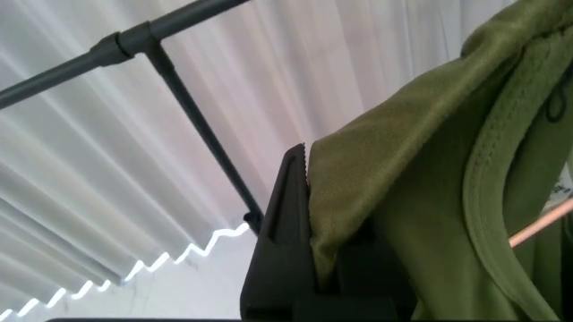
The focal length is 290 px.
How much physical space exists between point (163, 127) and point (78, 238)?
0.79 m

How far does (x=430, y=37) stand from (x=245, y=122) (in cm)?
76.0

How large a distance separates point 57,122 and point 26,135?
0.14 metres

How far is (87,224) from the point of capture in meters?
1.36

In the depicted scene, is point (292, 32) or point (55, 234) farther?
point (55, 234)

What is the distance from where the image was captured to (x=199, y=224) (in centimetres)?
147.9

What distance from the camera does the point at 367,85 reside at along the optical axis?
44.66 inches

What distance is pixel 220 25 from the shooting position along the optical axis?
0.94 meters

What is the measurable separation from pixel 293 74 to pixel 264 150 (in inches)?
14.31

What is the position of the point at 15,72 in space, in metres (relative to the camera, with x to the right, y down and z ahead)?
(-0.874, -0.292, 0.929)

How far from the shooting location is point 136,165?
1.21 meters

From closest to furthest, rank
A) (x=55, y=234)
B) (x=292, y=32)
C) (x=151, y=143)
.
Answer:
(x=292, y=32)
(x=151, y=143)
(x=55, y=234)

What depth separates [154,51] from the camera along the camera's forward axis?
1.227 ft

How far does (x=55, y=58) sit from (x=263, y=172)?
0.86 m

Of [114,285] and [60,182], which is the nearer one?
[60,182]

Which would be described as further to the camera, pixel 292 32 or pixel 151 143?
pixel 151 143

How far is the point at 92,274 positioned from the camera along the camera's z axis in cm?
156.2

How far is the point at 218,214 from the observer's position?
4.803ft

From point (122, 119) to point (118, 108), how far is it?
0.05m

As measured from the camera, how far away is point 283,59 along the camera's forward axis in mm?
1041

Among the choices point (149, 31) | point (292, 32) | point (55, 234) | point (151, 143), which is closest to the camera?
point (149, 31)

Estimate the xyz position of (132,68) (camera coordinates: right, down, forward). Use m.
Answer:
(-0.512, -0.317, 0.968)

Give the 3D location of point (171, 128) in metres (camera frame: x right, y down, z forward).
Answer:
(-0.443, -0.133, 1.128)
